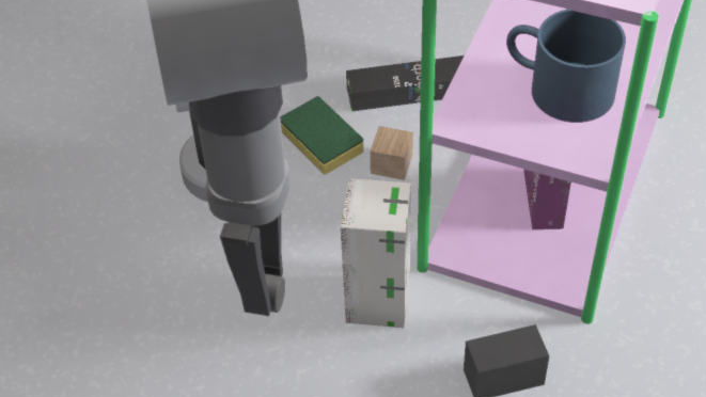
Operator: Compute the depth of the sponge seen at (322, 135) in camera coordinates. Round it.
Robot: 1.6 metres.
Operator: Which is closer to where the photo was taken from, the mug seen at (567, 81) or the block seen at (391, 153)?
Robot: The mug.
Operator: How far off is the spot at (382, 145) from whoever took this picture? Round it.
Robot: 1.6 metres.
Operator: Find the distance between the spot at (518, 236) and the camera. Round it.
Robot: 1.5 metres.
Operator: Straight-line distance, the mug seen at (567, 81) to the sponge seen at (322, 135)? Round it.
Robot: 0.4 metres.
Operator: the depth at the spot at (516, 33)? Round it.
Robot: 1.3 metres.
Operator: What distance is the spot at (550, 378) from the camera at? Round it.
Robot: 1.4 metres.
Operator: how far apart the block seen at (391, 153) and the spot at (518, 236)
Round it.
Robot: 0.2 metres.
